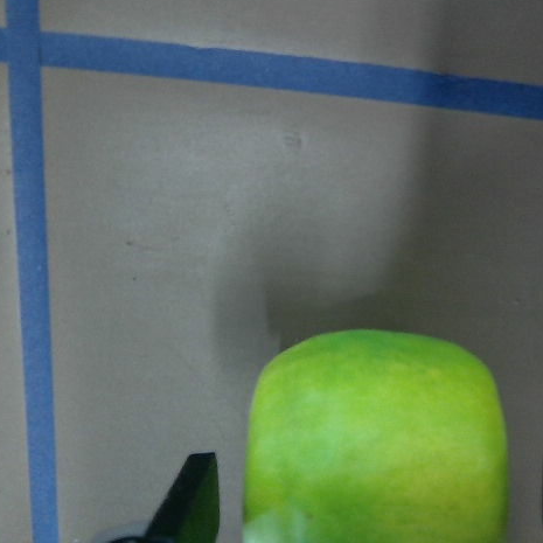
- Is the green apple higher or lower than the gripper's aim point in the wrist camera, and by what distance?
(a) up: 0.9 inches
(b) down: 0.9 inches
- a
